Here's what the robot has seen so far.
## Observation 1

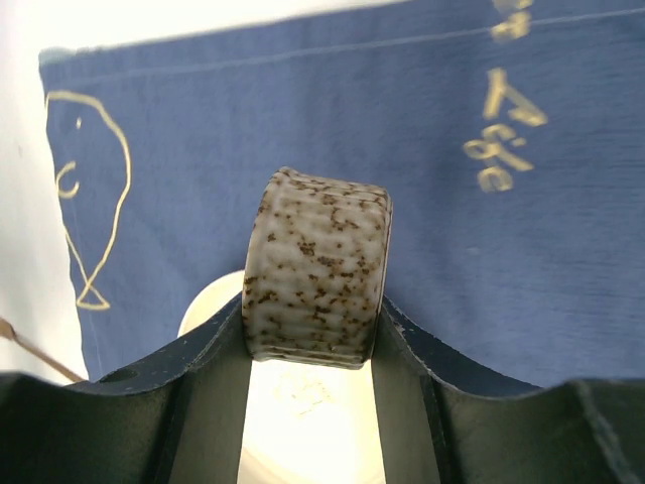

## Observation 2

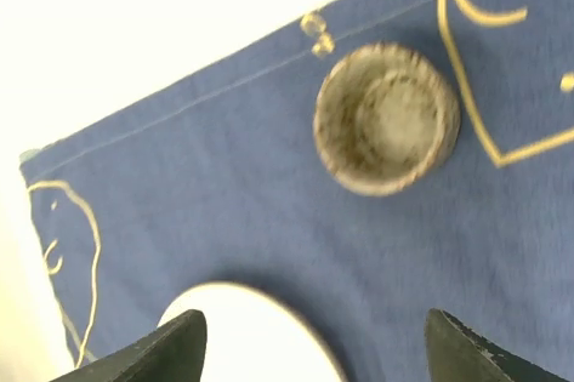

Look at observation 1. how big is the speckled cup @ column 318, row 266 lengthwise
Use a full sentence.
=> The length of the speckled cup @ column 318, row 266 is about 2.3 inches.
